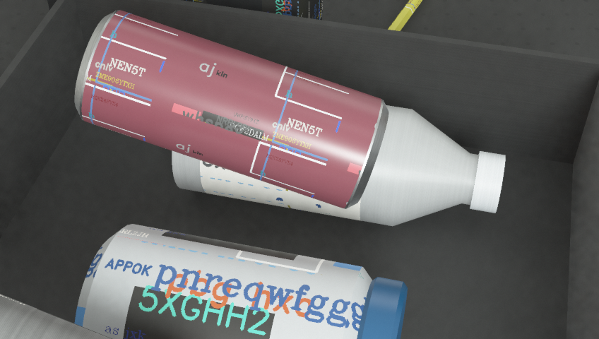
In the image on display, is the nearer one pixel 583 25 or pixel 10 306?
pixel 10 306

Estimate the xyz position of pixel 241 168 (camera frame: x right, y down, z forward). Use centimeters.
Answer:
(-2.6, 0.0, 39.7)

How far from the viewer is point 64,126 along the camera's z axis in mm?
525

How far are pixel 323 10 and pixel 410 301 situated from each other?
252 millimetres

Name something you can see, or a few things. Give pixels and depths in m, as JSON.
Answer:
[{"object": "can", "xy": [230, 109], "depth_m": 0.382}]

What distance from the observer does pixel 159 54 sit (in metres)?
0.38

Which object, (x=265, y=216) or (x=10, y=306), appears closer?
(x=10, y=306)

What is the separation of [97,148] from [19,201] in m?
0.06

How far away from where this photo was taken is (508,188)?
1.625 feet

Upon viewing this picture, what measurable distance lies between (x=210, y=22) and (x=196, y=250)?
0.17m

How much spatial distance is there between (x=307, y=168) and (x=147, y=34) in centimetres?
9.1

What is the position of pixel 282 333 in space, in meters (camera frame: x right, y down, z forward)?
(-0.007, 0.064, 0.346)

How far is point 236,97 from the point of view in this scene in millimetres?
383

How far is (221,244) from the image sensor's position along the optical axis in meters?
0.38

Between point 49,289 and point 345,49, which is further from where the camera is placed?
point 345,49

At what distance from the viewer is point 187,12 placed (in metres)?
0.50

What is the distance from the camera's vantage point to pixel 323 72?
0.50 metres

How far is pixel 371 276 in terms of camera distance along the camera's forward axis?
1.485 ft
